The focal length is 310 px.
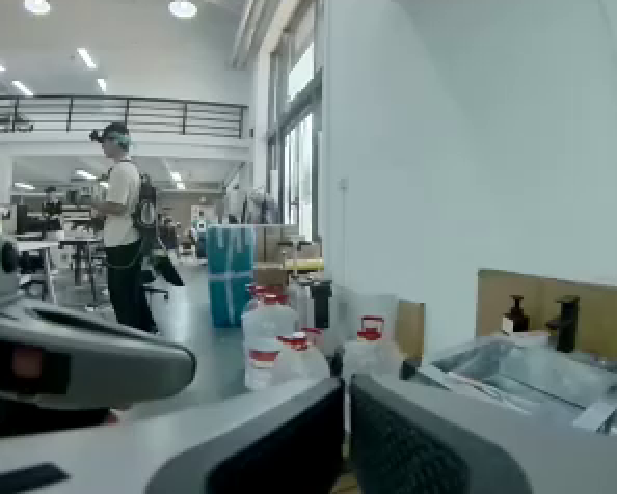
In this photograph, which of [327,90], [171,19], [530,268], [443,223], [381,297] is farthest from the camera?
[171,19]

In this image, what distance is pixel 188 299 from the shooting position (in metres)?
3.638

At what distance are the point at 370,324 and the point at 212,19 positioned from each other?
659.2 centimetres

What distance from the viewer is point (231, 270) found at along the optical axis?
275.0cm

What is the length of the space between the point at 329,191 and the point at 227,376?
64.43 inches

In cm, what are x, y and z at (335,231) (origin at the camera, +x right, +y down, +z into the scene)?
(21.9, -12.8, 256.0)

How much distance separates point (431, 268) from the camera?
4.872ft

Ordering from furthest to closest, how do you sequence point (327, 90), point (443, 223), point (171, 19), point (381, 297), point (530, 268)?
1. point (171, 19)
2. point (327, 90)
3. point (381, 297)
4. point (443, 223)
5. point (530, 268)

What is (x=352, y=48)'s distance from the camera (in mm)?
2185

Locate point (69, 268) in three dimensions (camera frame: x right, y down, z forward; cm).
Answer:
(-356.6, 36.0, 419.7)

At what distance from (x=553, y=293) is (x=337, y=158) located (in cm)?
194.5

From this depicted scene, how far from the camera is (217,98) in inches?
231.19

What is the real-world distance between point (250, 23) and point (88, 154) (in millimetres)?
3910

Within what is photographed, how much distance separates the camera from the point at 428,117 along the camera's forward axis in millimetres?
1435

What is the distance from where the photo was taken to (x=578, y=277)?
0.783m

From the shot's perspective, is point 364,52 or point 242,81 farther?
point 242,81

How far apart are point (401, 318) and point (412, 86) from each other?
1.304 metres

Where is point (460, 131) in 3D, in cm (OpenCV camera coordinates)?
(67.5, -52.1, 124.6)

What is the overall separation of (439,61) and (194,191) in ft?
18.886

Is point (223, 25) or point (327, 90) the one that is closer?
point (327, 90)

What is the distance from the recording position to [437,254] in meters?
1.436

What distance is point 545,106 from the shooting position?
2.768 ft

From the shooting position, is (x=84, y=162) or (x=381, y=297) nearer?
(x=381, y=297)
